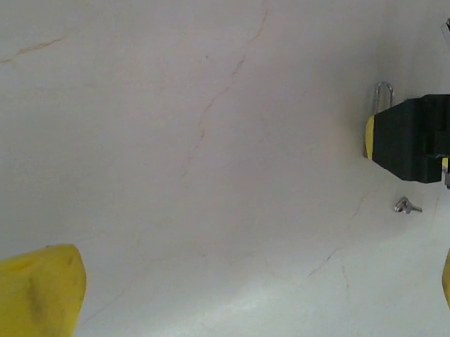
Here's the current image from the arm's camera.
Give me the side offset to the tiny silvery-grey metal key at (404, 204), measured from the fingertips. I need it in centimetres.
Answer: 13.9cm to the right
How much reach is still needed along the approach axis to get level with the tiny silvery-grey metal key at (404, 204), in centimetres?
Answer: 23.5cm
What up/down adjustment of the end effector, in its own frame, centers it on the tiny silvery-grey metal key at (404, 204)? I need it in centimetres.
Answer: 16.6cm down
